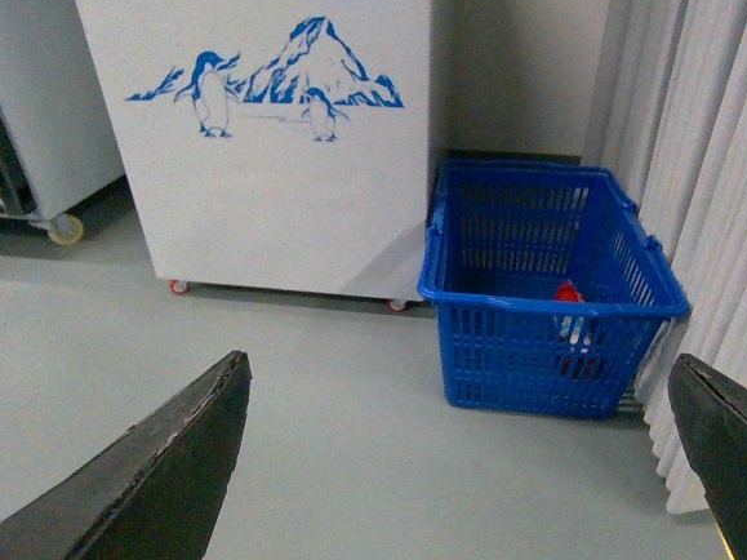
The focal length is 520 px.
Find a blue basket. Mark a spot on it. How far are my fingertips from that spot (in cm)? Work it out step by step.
Where the fingertips would meet: at (453, 371), depth ≈ 10.0 cm
Blue basket: at (516, 354), depth ≈ 73.5 cm
Ahead = object depth - fingertip depth = 73.5 - 10.0 = 63.5 cm
Right of the fingertips ≈ 14.0 cm
Down from the fingertips ≈ 11.7 cm
Straight-line distance = √(ahead² + right² + down²) = √(63.5² + 14.0² + 11.7²) = 66.1 cm
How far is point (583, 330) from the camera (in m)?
0.689
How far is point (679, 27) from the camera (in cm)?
67.8
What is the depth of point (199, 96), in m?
0.779
